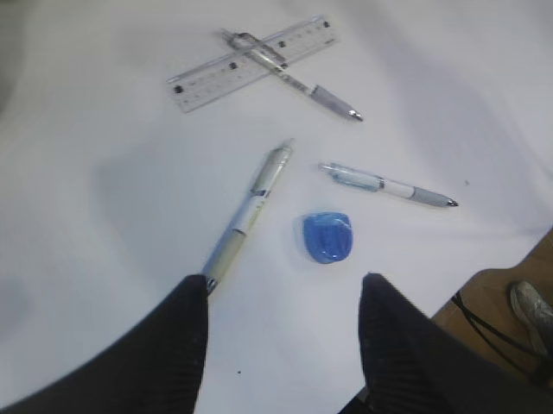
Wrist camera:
The breadth of the pencil sharpener is about 38 mm.
As the crow flies, the pencil sharpener at [327, 230] to the pen at [346, 176] is 58 mm.
The camera sees the pencil sharpener at a depth of 333 mm.
